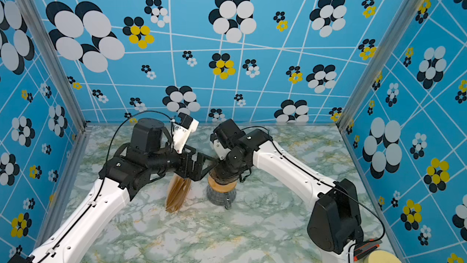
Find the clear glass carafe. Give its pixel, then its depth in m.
(226, 199), 0.901 m
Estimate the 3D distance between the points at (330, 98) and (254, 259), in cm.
75.3
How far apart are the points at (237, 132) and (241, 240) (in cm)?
38.7
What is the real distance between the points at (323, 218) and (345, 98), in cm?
83.7
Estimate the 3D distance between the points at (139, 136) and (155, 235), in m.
0.475
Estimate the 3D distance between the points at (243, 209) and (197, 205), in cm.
16.5
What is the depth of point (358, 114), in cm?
114.9
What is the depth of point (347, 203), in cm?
52.8
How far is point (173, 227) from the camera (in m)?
0.927
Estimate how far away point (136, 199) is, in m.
0.990
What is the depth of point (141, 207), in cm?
97.6
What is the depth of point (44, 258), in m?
0.414
